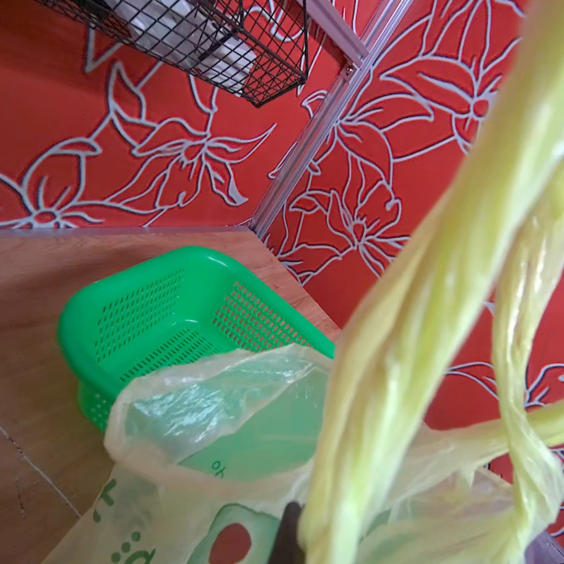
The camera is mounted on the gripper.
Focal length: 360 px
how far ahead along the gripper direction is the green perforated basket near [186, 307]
The green perforated basket near [186, 307] lies ahead of the gripper tips, along the gripper axis, by 36.5 cm.
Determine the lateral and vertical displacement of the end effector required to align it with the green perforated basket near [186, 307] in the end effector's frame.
To line the gripper up with the green perforated basket near [186, 307] in its own frame, it should move 16.6 cm to the left and 11.9 cm down.
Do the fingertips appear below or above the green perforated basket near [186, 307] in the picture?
The fingertips appear below the green perforated basket near [186, 307] in the picture.
